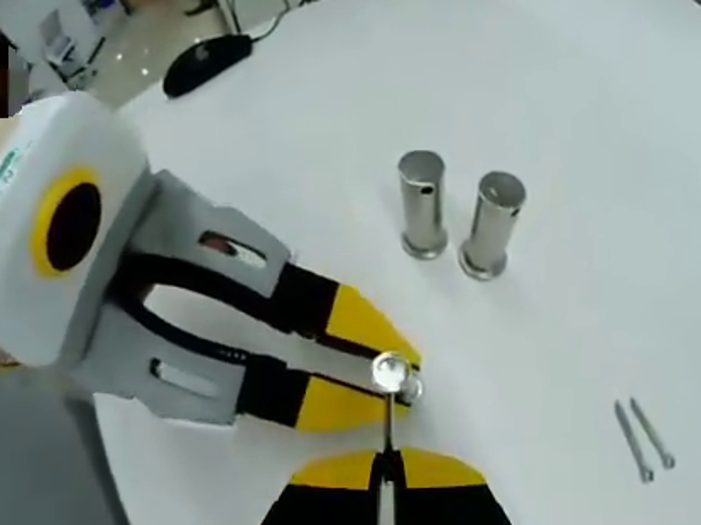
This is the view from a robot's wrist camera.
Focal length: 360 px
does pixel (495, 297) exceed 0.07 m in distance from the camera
Yes
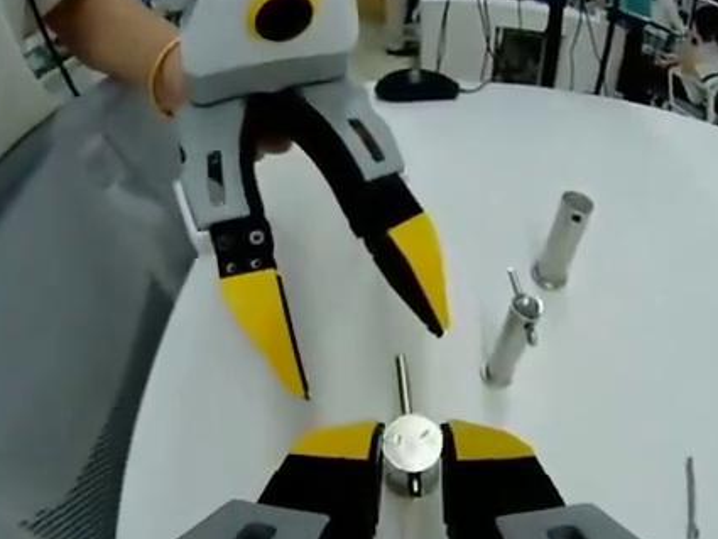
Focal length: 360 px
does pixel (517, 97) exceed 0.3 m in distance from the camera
Yes
